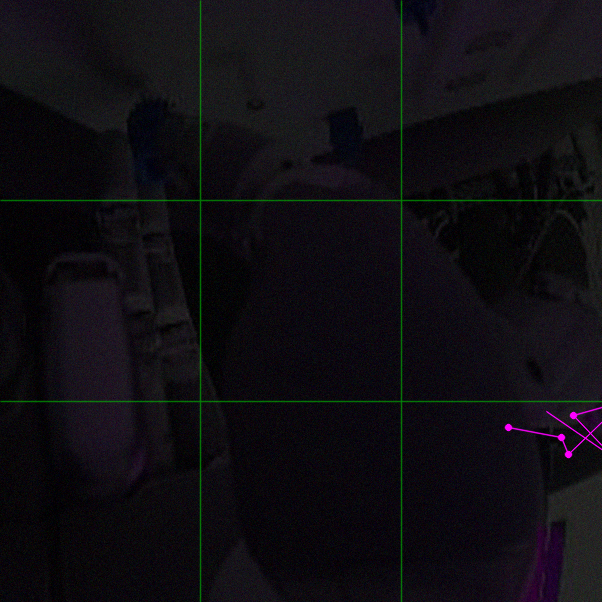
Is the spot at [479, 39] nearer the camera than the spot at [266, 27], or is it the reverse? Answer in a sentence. The spot at [266, 27] is closer.
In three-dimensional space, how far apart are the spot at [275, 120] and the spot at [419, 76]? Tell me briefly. Roughly 8.5 cm in a straight line.
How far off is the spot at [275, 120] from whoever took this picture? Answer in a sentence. The camera is 19.1 cm from the spot at [275, 120].
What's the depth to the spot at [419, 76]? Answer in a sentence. I'd say 17.6 cm.
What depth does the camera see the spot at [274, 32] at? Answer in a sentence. It's 11.6 cm away.
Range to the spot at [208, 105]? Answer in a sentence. It's roughly 15.2 cm from the lens.
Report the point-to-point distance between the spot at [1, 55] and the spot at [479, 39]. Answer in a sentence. My estimate is 19.4 cm.
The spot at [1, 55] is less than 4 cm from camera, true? Nope.
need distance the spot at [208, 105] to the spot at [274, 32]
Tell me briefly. About 5.0 cm.
